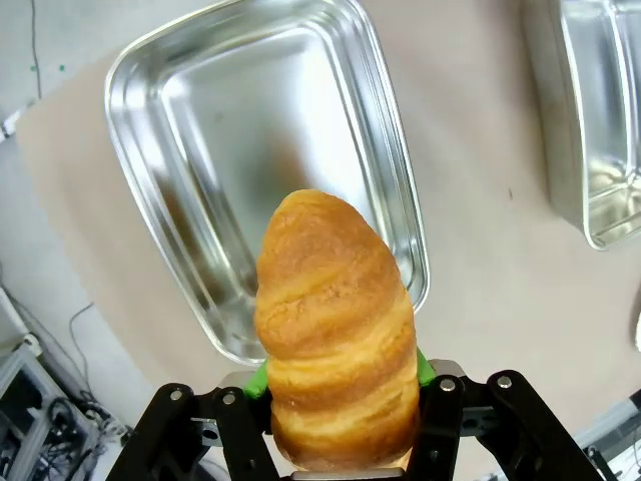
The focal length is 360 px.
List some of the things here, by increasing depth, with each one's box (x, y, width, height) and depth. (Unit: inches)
silver metal tray: [524, 0, 117, 250]; 7.5 in
silver metal tray: [105, 0, 324, 363]; 7.7 in

